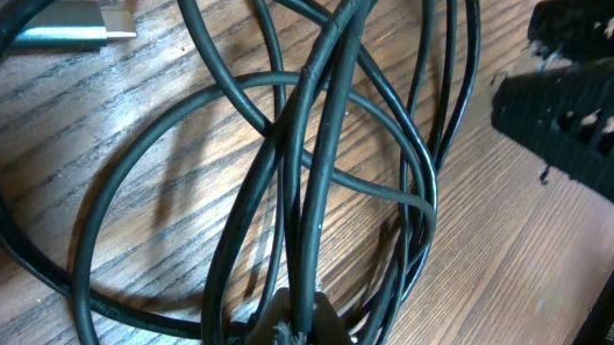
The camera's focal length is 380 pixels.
I'd like to know which is nearer the camera: pixel column 116, row 187 or pixel column 432, row 139. Answer in a sentence. Pixel column 116, row 187 is the nearer one.
If I drew a straight line from pixel column 434, row 124 to pixel column 116, row 187, how long would it be? Round it. Answer in a sentence. It comes to 14 centimeters.
What's nearer the camera in this picture, pixel column 47, row 175 or pixel column 223, row 22? Answer in a sentence. Pixel column 47, row 175 is closer.
How far is pixel column 6, row 79 from me, looking through this camera? Round it. Tell me briefly. 9 centimeters, roughly.
